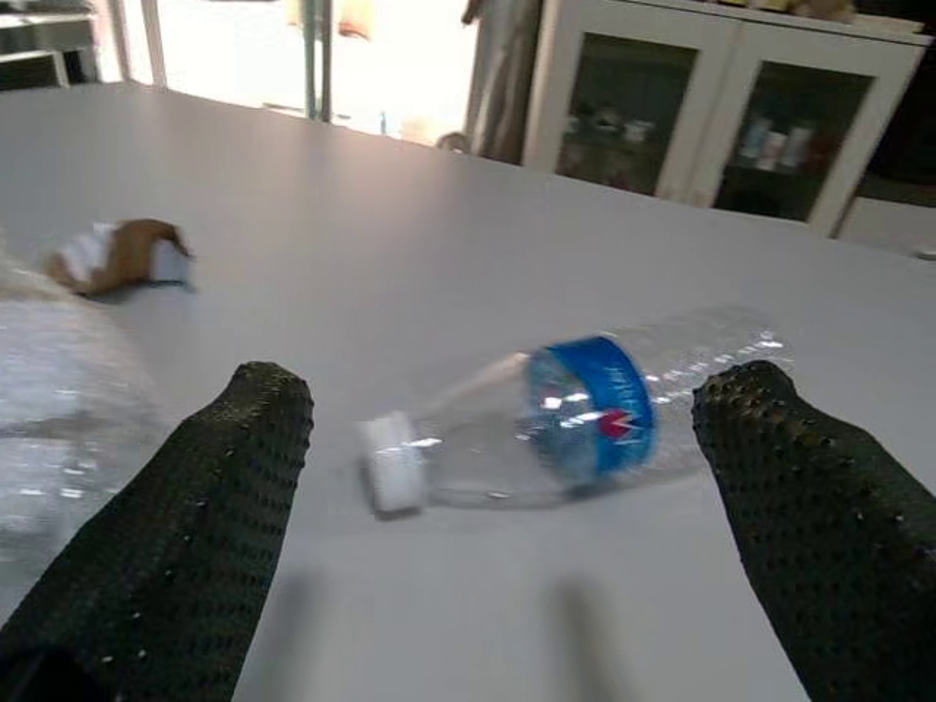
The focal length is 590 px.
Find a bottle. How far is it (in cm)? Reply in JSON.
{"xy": [557, 423], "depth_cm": 18.9}
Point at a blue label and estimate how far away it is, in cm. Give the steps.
Location: (625, 424)
Edge pixels: (584, 340), (635, 462)
Size in pixels = sqrt((635 - 584)**2 + (462 - 340)**2) = 132 px
Physical size ~ 4.4 cm
Distance = focal length * physical size / size in pixels = 590 * 4.4 / 132 = 19.7 cm
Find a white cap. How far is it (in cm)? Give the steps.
Location: (395, 461)
Edge pixels: (385, 416), (402, 509)
Size in pixels = sqrt((402 - 385)**2 + (509 - 416)**2) = 95 px
Physical size ~ 3.0 cm
Distance = focal length * physical size / size in pixels = 590 * 3.0 / 95 = 18.6 cm
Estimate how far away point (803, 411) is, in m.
0.08
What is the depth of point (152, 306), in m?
0.28
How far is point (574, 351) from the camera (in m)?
0.20
